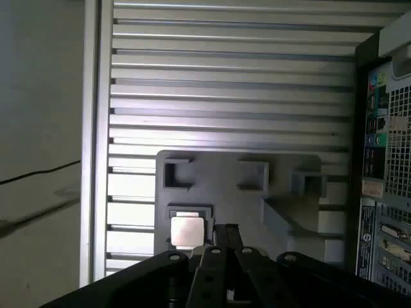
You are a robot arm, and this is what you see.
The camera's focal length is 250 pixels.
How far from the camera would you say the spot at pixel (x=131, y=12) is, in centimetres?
It's about 33.5 centimetres away.
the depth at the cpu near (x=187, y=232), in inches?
12.7 inches from the camera.
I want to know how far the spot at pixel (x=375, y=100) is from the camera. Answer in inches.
11.7 inches or so.
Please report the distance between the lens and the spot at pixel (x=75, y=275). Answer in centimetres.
It's 121.7 centimetres away.
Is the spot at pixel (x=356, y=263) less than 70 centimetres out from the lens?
Yep.
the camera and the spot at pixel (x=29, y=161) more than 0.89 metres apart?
Yep.
